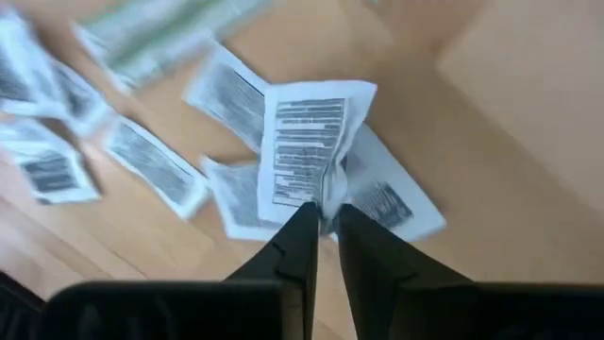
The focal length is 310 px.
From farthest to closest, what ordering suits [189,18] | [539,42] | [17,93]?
1. [17,93]
2. [189,18]
3. [539,42]

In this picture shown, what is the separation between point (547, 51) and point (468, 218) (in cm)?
6.5

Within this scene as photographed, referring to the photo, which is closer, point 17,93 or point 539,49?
point 539,49

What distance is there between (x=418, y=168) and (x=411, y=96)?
0.029m

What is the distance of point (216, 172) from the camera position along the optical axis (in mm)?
152

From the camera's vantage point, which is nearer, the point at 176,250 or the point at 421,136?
the point at 421,136

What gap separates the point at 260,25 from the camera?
0.384 feet

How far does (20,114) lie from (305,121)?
0.538 feet

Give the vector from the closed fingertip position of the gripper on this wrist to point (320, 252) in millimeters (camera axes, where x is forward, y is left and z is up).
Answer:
(49, 2, -24)

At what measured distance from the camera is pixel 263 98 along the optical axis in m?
0.130

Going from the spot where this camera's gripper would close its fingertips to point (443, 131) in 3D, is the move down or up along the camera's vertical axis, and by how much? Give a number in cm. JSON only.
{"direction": "up", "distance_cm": 3.3}

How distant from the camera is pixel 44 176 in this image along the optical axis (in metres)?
0.185

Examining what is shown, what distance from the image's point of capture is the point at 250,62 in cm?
12.5

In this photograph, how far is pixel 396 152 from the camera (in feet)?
0.404

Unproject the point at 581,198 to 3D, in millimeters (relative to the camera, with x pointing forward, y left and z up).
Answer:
(109, -100, -10)

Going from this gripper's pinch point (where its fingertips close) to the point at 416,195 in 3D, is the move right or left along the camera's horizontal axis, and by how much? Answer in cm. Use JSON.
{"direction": "right", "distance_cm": 3.7}

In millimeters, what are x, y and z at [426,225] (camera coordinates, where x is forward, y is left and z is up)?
(132, -53, -23)

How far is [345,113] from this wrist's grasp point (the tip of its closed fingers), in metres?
0.041

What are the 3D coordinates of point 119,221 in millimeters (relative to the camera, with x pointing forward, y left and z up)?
(186, 112, -31)

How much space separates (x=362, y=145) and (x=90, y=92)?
135mm

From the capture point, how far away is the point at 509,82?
0.336 ft

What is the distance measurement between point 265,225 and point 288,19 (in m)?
0.096

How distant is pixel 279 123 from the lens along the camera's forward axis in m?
0.129

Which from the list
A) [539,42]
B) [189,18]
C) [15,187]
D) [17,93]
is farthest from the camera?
[15,187]

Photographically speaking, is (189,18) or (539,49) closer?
(539,49)

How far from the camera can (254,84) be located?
0.420ft

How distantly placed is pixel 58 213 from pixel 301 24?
0.199 m
